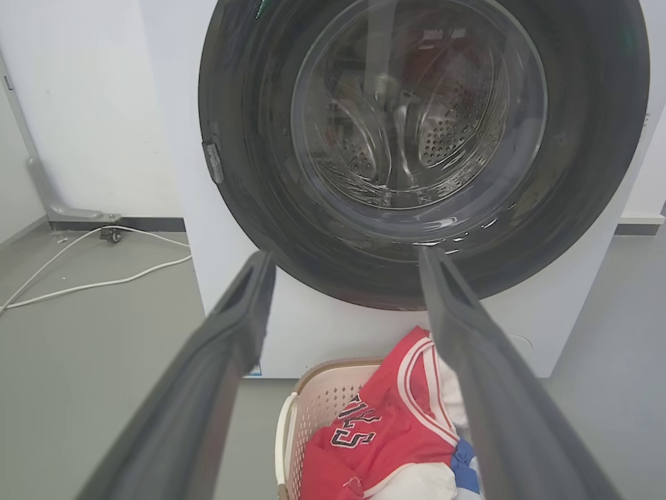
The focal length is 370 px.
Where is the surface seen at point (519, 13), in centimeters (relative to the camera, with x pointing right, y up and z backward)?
(18.8, 24.1, -34.1)

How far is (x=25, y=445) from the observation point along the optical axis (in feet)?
2.074

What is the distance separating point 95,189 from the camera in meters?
1.156

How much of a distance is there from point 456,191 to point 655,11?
29.8 centimetres

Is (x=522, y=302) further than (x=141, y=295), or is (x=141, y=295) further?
(x=141, y=295)

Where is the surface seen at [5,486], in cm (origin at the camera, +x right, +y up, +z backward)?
(-49.9, -36.1, -57.5)

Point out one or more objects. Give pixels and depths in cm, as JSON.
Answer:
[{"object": "white laundry basket", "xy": [296, 423], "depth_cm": 50.7}, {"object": "white washing machine", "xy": [308, 332], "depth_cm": 61.4}]

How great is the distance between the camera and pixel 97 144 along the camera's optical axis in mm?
1082

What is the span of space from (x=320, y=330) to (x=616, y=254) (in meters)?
0.998

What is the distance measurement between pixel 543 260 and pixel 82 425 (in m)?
0.790

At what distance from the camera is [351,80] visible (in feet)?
1.428

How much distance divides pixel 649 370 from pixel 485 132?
648 millimetres

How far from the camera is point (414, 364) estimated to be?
537 mm

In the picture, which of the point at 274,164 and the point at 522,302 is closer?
the point at 274,164

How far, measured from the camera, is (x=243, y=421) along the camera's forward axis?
648 millimetres

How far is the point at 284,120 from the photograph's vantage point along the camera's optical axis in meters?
0.438

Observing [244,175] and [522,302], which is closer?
[244,175]

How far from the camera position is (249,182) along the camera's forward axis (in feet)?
1.462
